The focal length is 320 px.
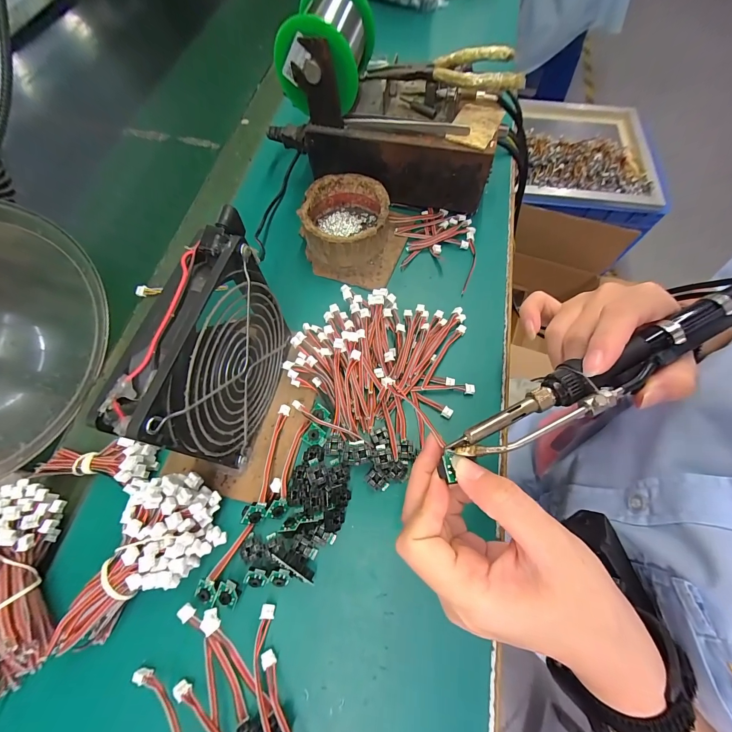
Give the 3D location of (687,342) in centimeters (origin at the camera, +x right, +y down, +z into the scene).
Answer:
(17.8, -1.3, 17.5)

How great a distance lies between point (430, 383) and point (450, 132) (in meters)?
0.228

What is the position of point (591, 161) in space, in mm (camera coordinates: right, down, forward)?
(627, -568, 901)

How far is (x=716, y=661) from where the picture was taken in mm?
148

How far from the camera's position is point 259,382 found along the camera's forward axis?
0.790 ft

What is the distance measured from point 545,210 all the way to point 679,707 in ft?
3.257

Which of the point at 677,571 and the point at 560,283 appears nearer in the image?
the point at 677,571

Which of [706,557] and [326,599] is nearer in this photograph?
[706,557]

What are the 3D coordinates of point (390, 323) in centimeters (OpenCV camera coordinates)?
(2.3, -3.7, 29.2)

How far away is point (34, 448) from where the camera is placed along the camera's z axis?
0.243 m

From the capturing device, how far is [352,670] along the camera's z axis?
7.88 inches

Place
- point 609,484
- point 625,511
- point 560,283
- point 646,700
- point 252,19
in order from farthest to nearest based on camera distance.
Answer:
1. point 560,283
2. point 252,19
3. point 609,484
4. point 625,511
5. point 646,700

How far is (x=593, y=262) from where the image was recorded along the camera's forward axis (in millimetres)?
957

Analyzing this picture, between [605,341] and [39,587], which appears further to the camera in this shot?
[39,587]

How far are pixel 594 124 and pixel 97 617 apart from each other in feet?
5.192

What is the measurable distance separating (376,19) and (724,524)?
0.802 meters

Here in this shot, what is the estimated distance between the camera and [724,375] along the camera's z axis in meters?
0.194

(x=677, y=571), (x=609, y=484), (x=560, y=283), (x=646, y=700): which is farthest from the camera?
(x=560, y=283)

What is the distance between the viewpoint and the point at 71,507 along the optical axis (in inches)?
9.69

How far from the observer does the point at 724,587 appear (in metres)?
0.146

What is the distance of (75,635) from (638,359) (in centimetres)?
36.4

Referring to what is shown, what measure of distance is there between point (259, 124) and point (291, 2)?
0.437 m

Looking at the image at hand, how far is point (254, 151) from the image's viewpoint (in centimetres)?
40.5
